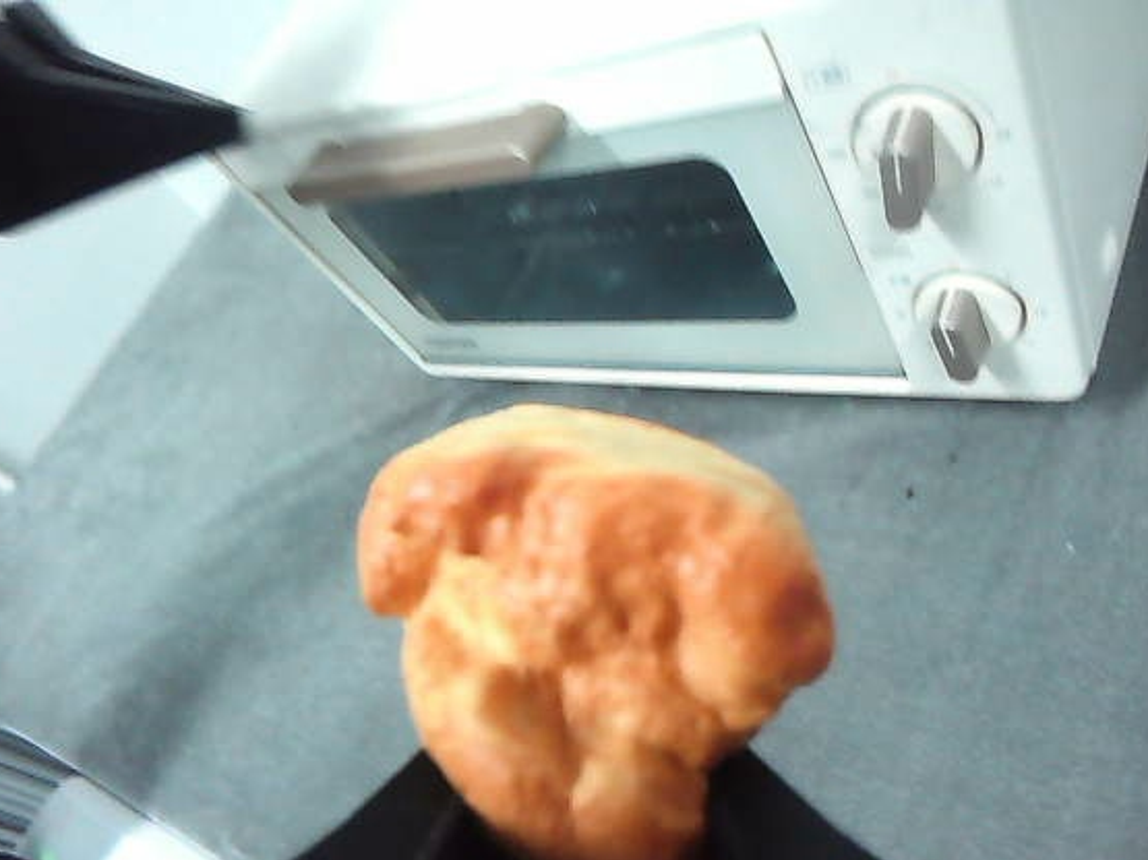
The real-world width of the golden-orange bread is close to 4.4 centimetres.
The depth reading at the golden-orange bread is 8.4 centimetres.
